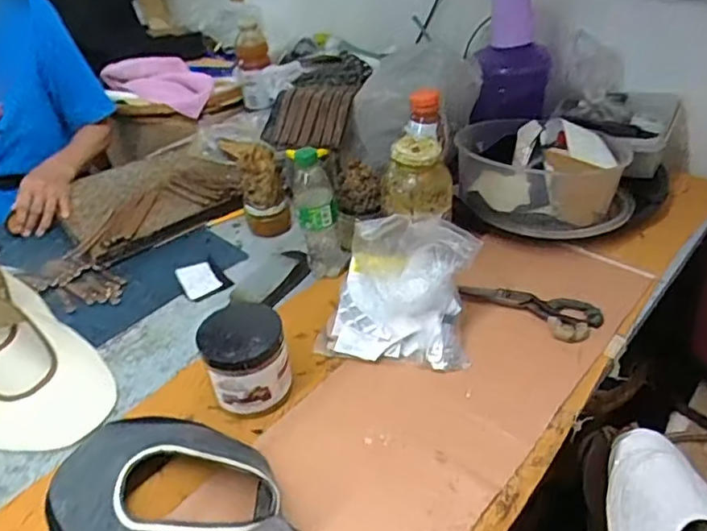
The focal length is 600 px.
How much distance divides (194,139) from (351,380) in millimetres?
636

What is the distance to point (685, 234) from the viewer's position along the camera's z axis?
38.34 inches

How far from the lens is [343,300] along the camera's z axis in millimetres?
766

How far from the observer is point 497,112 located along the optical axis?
1056mm

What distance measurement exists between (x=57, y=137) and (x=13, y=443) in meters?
0.70

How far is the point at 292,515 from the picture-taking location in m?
0.56

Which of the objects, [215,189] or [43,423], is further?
[215,189]

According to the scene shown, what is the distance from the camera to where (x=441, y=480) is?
0.59 m

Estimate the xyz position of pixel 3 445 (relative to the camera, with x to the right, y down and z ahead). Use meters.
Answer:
(-0.383, 0.197, 0.660)

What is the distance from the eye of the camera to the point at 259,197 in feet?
2.96

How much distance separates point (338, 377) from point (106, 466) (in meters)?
0.26

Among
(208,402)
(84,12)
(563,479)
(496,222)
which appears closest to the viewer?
(208,402)

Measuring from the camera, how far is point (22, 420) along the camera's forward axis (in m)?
0.67

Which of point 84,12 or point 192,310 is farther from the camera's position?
point 84,12

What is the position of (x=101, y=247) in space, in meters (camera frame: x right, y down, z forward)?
(-0.374, -0.026, 0.897)

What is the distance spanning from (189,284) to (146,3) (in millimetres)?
1051

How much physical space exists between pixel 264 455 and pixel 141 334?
27.2 centimetres

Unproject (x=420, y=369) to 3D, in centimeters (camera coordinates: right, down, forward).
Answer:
(7.9, 12.2, 70.3)

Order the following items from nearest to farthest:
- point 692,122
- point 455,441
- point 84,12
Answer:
point 455,441
point 692,122
point 84,12

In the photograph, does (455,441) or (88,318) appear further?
(88,318)

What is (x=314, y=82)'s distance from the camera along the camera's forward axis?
42.35 inches

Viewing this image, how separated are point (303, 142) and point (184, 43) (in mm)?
651

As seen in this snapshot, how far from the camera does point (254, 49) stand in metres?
1.22
